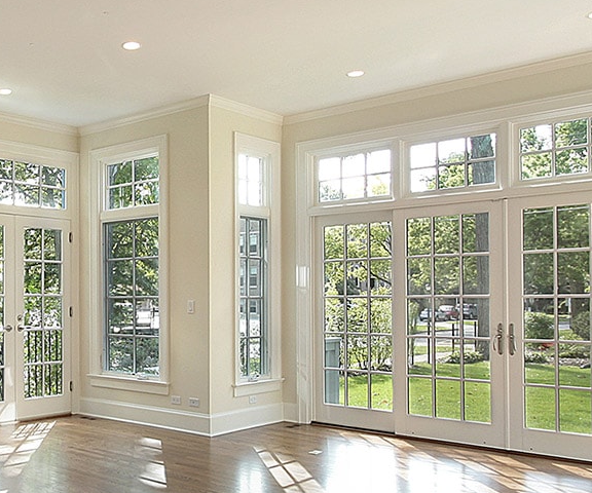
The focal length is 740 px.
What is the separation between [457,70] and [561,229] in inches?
61.0

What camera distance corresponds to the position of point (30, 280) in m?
7.71

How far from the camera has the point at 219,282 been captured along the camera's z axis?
22.6 feet

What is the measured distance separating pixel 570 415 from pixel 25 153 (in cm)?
573

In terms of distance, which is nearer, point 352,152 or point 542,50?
point 542,50

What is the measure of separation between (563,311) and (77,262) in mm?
5030

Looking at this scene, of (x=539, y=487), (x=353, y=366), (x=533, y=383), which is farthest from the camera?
(x=353, y=366)

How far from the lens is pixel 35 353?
25.3 ft

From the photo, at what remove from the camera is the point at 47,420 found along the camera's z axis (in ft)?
24.9

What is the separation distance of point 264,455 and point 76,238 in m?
3.51

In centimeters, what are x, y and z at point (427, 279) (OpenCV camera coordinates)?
(116, 29, 649)

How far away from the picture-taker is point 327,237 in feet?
23.9

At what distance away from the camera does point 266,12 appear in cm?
479

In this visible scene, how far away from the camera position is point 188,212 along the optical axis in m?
7.00

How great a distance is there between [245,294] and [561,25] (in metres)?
3.77

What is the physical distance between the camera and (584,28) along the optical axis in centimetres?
503

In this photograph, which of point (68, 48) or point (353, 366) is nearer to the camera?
point (68, 48)

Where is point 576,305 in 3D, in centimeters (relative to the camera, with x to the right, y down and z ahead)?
(214, 45, 558)

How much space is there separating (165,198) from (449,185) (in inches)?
107

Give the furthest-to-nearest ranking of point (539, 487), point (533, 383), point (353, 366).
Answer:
point (353, 366) → point (533, 383) → point (539, 487)

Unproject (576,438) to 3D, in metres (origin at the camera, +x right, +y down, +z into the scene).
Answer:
(2.12, 1.45, 5.54)

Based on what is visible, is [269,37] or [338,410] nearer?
[269,37]

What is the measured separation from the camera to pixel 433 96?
6.49 m
